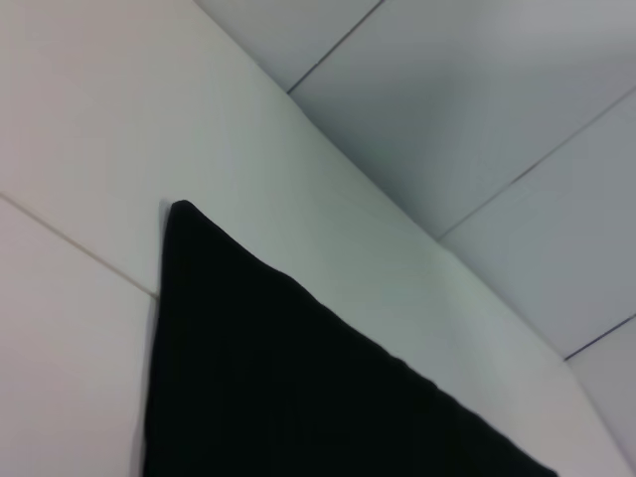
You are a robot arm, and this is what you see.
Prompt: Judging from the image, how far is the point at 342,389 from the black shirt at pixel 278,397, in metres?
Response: around 0.078 metres

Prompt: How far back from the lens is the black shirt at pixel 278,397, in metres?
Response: around 0.350 metres

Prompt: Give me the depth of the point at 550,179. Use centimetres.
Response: around 92.4 centimetres

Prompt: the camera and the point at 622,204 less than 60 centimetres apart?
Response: no

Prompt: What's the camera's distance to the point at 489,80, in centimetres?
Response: around 85.1 centimetres

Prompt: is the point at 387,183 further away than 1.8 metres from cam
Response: no

